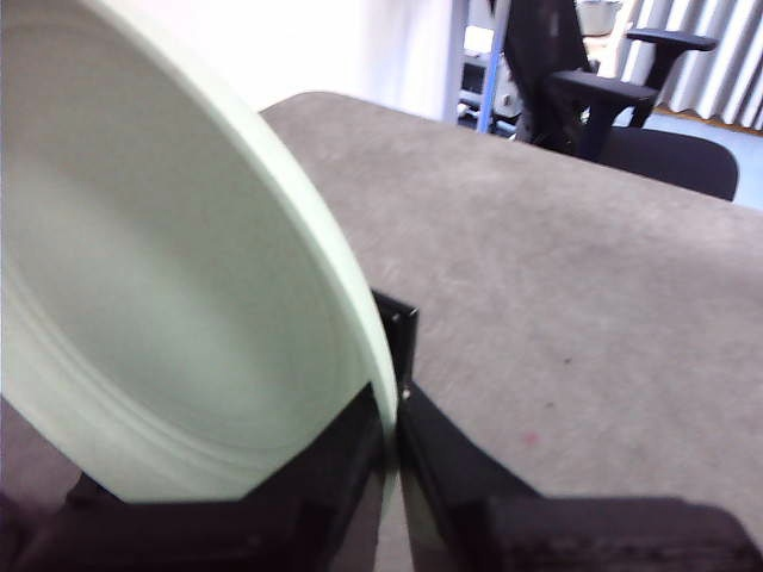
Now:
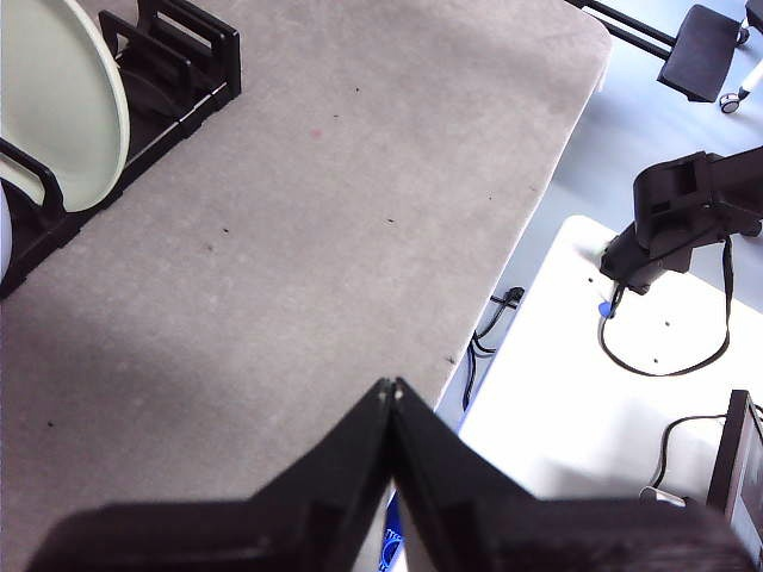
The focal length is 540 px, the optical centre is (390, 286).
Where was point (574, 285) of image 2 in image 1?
out of view
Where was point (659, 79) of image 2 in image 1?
out of view
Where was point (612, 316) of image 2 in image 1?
out of view
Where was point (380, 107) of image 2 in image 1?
[610, 385]
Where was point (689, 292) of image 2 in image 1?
out of view
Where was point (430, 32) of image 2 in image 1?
[635, 274]
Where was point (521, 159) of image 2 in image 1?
out of view
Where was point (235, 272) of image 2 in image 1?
out of view
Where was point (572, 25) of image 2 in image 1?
out of view
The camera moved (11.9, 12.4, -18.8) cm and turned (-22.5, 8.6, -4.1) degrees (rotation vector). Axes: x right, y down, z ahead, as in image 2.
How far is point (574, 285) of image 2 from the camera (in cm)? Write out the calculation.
Match in image 1: out of view, so can't triangulate
Estimated depth ≈ 57.8 cm
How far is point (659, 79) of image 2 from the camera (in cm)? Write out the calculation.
Match in image 1: out of view, so can't triangulate
Estimated depth ≈ 135.7 cm
